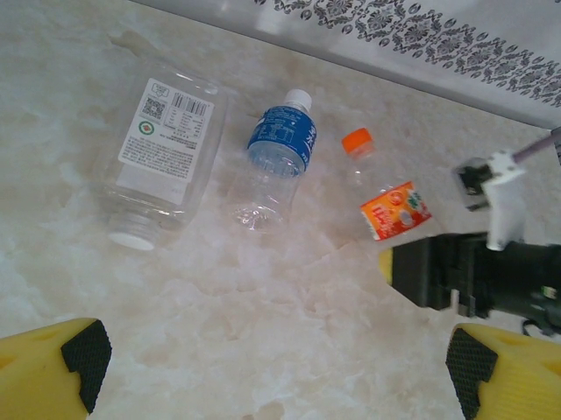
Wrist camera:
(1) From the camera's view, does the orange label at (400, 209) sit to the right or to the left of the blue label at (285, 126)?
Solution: right
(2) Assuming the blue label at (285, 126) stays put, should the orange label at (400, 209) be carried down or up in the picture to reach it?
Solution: up
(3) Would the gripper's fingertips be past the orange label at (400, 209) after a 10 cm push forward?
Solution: no
